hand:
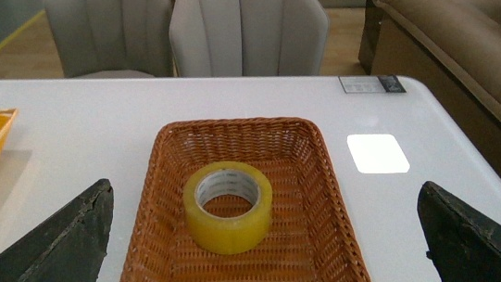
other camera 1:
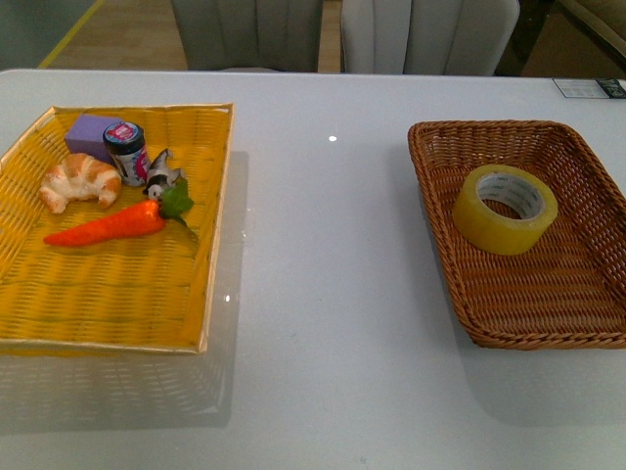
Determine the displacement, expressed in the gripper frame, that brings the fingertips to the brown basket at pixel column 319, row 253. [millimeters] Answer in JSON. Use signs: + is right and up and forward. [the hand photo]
{"right_mm": 91, "up_mm": -298, "forward_mm": 215}

